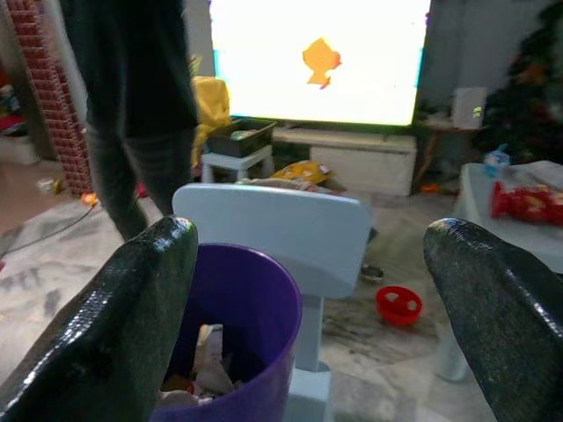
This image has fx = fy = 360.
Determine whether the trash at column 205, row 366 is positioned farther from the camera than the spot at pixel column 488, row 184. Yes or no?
No.
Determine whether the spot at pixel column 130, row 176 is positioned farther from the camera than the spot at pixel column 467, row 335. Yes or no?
Yes.
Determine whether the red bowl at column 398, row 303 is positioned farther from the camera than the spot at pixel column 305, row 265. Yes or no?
Yes.
